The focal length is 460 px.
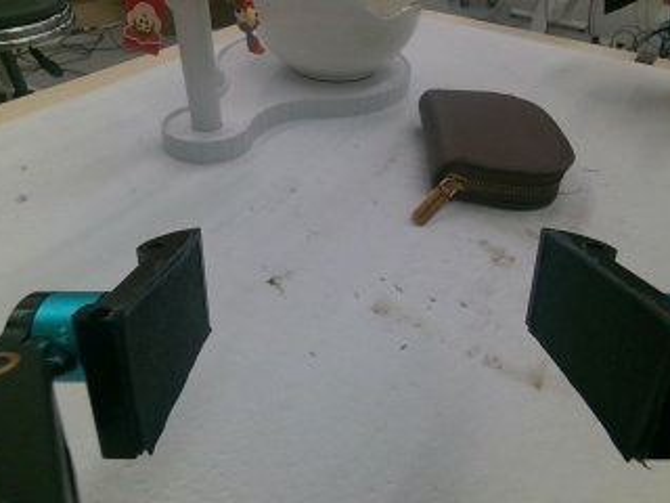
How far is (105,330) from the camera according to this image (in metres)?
0.066

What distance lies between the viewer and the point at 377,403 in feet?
0.557

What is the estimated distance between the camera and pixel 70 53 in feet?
6.748

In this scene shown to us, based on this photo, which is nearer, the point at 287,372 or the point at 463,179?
the point at 287,372

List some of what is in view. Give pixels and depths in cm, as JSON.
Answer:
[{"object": "pouch", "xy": [497, 147], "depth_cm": 27.1}]

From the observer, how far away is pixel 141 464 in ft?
0.483

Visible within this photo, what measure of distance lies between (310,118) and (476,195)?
14.6 centimetres

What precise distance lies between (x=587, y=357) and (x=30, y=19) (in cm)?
113.9

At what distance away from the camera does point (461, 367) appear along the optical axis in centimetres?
18.5

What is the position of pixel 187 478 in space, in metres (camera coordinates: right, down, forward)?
(-0.048, 0.073, 0.145)

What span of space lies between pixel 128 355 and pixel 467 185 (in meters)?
0.228

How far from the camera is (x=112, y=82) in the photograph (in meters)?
0.376

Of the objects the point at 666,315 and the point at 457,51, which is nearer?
the point at 666,315

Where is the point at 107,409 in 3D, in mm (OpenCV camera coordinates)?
(-36, 25, 70)

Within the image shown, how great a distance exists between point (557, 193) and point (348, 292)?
0.165 metres

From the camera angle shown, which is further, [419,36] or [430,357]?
[419,36]

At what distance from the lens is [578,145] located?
1.120ft

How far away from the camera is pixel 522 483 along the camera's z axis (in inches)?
5.95
